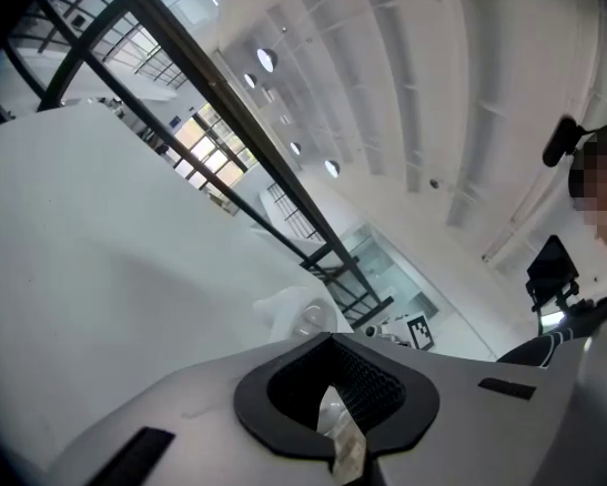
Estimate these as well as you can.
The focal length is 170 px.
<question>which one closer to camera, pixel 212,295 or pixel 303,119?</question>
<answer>pixel 212,295</answer>
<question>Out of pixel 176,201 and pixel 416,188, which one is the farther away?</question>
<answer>pixel 416,188</answer>
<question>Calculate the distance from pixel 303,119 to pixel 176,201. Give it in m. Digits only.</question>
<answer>7.80</answer>
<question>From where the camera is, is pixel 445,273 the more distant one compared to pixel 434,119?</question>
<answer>Yes.</answer>
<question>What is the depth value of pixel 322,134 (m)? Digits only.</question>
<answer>6.21</answer>
